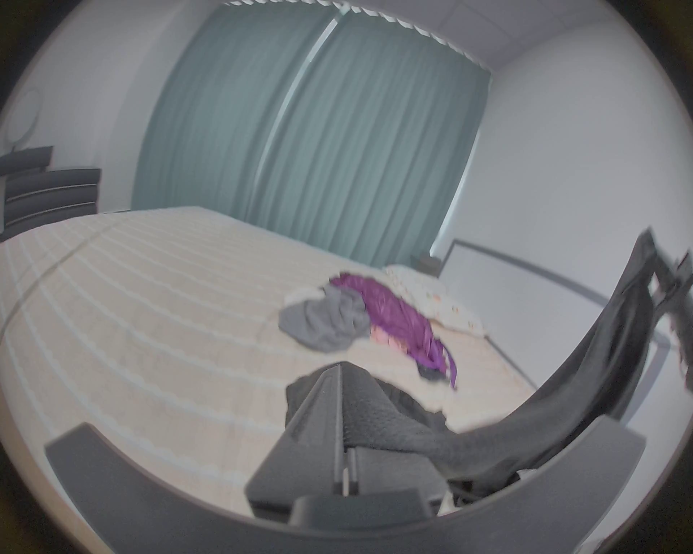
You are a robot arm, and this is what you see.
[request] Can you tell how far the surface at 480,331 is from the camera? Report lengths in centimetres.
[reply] 80.1 centimetres
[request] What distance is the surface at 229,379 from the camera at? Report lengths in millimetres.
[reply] 242 millimetres
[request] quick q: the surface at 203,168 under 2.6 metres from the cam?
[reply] Yes
